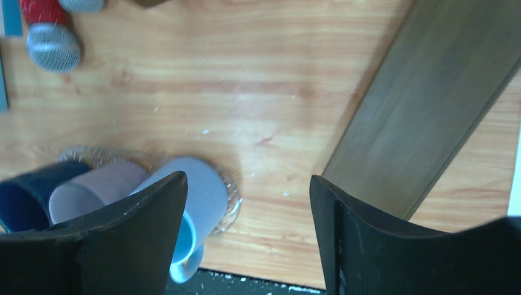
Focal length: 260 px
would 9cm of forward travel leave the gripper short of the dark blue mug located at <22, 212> No
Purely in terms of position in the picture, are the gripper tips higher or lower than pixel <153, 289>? Higher
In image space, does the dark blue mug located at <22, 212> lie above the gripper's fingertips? No
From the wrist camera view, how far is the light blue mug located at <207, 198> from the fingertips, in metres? ~0.156m
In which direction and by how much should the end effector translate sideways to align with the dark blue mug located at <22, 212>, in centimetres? 30.2cm left
